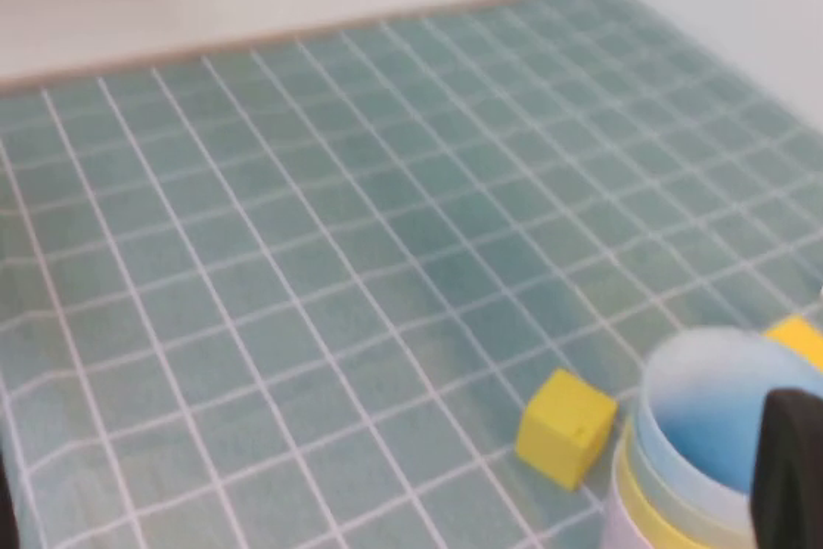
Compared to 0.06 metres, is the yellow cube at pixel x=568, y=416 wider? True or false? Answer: false
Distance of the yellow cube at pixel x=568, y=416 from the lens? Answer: 41.4 centimetres
